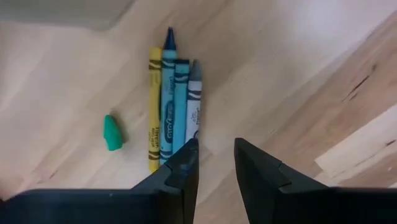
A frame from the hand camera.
Query: Check whether the green stub at (x=113, y=133) measures more than 3 cm from side to side.
1: No 2: Yes
Result: 1
Query: How long is the green stub at (x=113, y=133), as best you can tell?
1: 0.6 cm 2: 2.4 cm 3: 1.2 cm
Result: 2
